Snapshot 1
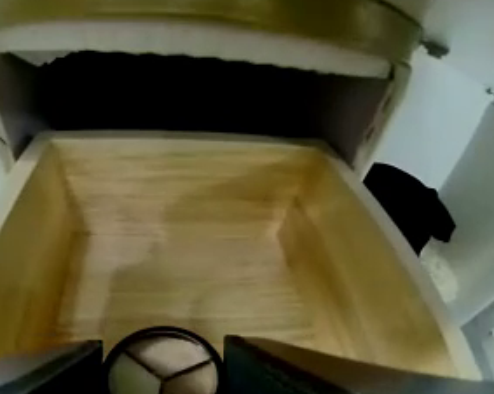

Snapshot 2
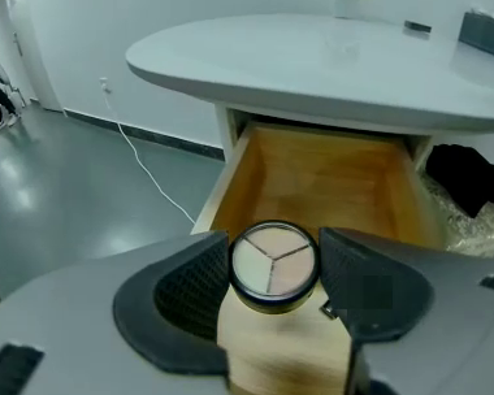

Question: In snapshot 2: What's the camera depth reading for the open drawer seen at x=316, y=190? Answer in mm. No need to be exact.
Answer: 302

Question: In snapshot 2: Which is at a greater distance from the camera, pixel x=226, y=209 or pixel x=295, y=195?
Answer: pixel x=295, y=195

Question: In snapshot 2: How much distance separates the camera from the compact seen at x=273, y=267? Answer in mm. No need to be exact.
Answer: 98

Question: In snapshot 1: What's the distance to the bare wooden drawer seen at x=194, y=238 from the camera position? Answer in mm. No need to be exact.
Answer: 233

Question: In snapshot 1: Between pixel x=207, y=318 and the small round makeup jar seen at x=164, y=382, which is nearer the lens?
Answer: small round makeup jar seen at x=164, y=382

